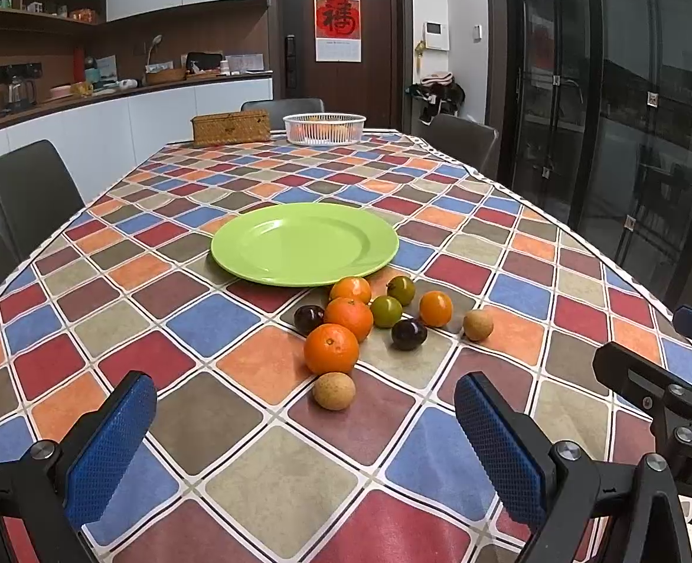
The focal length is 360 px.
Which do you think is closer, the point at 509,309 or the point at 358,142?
the point at 509,309

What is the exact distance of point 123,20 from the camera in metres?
1.461

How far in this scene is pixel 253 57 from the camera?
6.415 feet

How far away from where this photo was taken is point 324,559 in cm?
15.0

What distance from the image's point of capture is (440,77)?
212.5 centimetres

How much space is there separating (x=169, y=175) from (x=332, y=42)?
2.073 metres

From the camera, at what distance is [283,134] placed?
3.954ft

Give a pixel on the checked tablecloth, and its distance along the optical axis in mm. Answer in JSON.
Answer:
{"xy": [251, 461], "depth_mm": 201}

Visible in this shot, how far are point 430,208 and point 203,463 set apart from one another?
0.512 m

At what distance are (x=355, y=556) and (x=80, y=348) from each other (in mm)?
289

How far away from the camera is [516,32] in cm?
156.8

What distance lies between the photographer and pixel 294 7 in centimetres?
200.9

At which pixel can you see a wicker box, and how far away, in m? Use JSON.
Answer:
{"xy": [231, 128], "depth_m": 1.050}

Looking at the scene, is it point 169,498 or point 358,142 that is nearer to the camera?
point 169,498

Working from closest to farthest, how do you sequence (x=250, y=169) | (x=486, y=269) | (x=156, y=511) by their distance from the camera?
(x=156, y=511) → (x=486, y=269) → (x=250, y=169)

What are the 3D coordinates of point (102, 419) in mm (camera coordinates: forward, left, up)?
(72, 61, -36)

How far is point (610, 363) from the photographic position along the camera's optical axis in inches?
4.89

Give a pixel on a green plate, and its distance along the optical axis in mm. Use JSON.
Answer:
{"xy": [304, 243], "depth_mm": 445}

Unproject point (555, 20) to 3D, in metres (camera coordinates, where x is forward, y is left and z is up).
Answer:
(1.259, -1.117, 1.288)

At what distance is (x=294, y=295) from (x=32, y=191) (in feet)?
3.511
